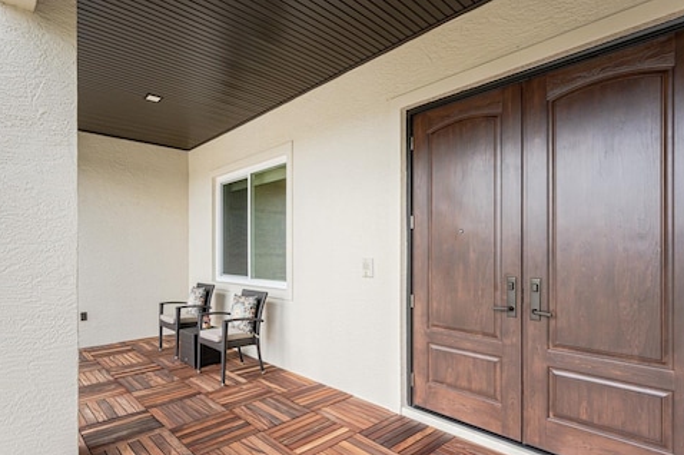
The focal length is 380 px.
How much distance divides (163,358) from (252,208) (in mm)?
2035

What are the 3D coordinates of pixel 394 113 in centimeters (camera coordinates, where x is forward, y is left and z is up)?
(298, -39, 87)

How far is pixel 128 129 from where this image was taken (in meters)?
4.66

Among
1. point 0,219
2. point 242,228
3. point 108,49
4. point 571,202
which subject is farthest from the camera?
point 242,228

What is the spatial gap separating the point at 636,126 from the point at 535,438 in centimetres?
178

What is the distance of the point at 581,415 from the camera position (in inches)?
83.6

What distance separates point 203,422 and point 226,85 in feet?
9.34

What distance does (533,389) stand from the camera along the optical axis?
2.29 meters

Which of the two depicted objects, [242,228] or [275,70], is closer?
[275,70]

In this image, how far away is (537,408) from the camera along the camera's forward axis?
2273 millimetres

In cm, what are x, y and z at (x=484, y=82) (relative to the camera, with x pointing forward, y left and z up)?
(253, -90, 92)

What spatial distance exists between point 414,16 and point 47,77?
2206 millimetres

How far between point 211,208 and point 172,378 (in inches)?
93.5

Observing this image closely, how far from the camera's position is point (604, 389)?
2.06 m

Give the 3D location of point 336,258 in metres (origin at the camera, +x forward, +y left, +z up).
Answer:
(3.42, 0.06, -0.28)

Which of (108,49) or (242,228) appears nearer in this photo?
(108,49)

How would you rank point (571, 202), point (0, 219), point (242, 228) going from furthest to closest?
point (242, 228) > point (571, 202) > point (0, 219)

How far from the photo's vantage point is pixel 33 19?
1.93 m

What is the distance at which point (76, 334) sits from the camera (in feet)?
6.60

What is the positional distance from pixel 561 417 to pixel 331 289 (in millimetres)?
1904

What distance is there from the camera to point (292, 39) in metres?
2.77

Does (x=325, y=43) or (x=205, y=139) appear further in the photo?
(x=205, y=139)

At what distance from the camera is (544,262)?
2.28 m
